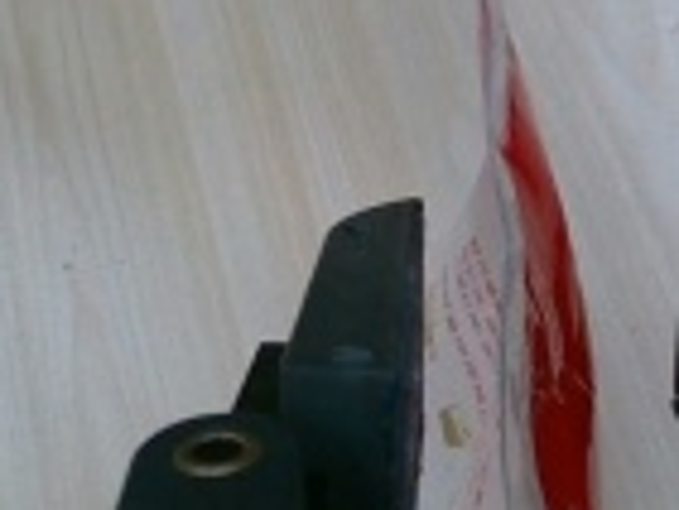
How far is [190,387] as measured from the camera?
28.6 cm

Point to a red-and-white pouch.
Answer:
(522, 440)

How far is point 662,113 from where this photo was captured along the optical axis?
0.963 feet

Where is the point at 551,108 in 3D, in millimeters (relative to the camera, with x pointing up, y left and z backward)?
(42, -62, -295)

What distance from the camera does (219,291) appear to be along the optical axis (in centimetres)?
29.1

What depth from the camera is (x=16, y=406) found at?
28.7 centimetres

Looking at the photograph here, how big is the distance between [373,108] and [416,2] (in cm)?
3.5

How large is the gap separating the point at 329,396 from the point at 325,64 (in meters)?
0.237

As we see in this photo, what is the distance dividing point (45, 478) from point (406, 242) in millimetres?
213

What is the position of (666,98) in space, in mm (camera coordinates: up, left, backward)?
(46, -96, -294)

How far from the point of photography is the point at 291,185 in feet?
0.970

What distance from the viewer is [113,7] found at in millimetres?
310

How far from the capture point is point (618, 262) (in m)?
0.285

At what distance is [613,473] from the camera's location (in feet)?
0.898

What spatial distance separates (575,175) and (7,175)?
6.22 inches
